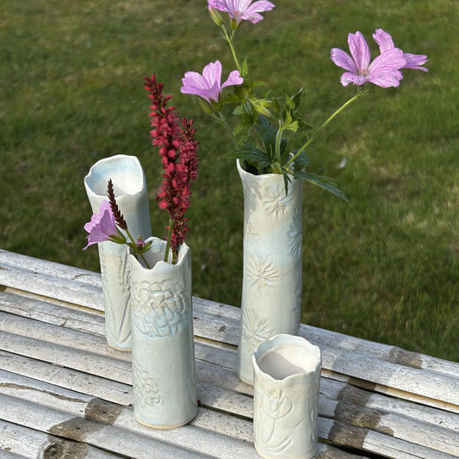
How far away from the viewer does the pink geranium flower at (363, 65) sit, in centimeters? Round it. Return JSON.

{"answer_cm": 65}

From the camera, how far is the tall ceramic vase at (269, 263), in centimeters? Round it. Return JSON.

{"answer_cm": 71}

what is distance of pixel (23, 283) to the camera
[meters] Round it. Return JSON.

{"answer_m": 0.87}

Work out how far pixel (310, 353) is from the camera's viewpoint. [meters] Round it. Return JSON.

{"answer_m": 0.69}

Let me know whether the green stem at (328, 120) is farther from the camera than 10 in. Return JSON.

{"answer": true}

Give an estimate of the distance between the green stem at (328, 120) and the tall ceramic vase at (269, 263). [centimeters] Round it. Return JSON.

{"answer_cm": 10}

